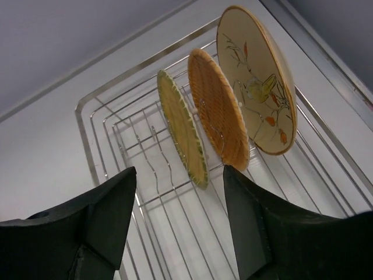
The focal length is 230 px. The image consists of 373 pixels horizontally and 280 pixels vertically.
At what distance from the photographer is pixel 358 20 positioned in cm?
34.3

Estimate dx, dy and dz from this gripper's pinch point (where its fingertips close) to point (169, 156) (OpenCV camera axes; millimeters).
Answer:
(-29, 8, 285)

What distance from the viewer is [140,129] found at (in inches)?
18.49

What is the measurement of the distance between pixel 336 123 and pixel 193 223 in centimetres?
28.8

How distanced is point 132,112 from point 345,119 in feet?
1.29

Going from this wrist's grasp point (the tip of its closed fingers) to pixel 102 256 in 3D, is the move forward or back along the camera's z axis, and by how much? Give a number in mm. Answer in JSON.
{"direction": "back", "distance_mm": 59}

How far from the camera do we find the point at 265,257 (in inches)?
2.78

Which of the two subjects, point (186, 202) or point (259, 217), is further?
point (186, 202)

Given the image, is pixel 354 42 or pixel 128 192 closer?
pixel 128 192

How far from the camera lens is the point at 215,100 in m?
0.34

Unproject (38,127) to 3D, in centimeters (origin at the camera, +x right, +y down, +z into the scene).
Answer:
(-36.1, -3.4, 55.3)

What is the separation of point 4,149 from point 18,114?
0.311ft

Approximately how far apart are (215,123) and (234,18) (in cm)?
15.1

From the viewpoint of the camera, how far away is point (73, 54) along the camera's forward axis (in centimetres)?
54.9

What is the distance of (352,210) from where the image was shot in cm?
32.8

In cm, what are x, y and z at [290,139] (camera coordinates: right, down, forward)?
(11.1, -0.2, 24.8)

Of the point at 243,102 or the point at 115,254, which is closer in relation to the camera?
the point at 115,254

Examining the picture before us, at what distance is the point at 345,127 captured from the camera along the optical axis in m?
0.37

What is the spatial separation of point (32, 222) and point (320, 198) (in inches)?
14.91

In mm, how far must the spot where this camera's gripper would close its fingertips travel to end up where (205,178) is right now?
128

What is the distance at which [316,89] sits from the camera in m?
0.40

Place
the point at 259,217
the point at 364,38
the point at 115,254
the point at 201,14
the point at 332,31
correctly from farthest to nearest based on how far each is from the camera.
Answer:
1. the point at 201,14
2. the point at 332,31
3. the point at 364,38
4. the point at 115,254
5. the point at 259,217

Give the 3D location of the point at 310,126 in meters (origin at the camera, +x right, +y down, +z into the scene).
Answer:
(0.205, -0.026, 0.381)

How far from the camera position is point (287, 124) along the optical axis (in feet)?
0.86

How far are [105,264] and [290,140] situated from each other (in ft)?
0.71

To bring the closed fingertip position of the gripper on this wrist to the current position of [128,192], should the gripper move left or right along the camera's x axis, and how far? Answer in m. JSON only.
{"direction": "left", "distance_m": 0.028}

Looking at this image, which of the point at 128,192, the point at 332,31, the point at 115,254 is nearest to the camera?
the point at 115,254
